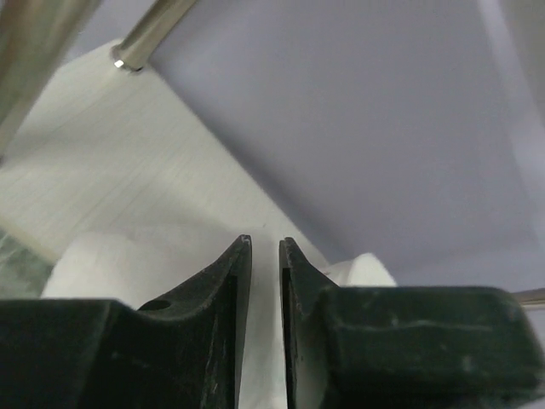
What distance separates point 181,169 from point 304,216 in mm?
198

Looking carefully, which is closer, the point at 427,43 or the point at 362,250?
the point at 427,43

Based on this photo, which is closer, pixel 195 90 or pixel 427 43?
pixel 427 43

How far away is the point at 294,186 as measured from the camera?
1.397 ft

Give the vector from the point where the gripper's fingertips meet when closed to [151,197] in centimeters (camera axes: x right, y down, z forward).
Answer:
(-10.3, -2.1, 12.8)

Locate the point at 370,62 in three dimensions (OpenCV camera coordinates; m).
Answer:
(0.083, -0.126, 0.302)

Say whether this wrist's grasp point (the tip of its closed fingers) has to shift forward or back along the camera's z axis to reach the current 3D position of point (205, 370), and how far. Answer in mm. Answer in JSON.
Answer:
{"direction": "back", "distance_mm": 87}

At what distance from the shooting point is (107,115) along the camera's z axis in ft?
0.891

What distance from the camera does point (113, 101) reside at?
0.281m

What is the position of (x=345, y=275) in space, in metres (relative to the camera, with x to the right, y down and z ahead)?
(0.053, 0.059, 0.267)

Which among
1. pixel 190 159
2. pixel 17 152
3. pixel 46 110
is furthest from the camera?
pixel 190 159

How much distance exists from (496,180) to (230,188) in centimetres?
28.9

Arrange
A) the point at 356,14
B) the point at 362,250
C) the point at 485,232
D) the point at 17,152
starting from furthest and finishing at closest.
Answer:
the point at 362,250 → the point at 485,232 → the point at 356,14 → the point at 17,152

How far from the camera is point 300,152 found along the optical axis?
1.274ft

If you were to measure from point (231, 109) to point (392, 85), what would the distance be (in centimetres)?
16.8

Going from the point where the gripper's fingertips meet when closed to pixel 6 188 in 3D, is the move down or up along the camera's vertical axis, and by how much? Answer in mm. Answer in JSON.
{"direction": "up", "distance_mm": 25}

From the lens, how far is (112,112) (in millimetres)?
276

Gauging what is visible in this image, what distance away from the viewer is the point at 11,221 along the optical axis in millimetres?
200

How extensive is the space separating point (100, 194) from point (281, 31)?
0.674 ft

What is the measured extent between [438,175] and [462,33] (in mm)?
152

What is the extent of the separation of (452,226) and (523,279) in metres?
0.139

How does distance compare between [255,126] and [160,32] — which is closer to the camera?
[160,32]

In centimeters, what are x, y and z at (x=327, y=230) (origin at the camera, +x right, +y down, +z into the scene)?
(6.8, 4.0, 47.0)

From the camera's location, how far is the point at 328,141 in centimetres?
37.2

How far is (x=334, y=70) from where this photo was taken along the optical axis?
314 mm

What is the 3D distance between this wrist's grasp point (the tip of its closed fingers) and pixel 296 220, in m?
0.316

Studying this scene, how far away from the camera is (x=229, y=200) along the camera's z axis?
0.350m
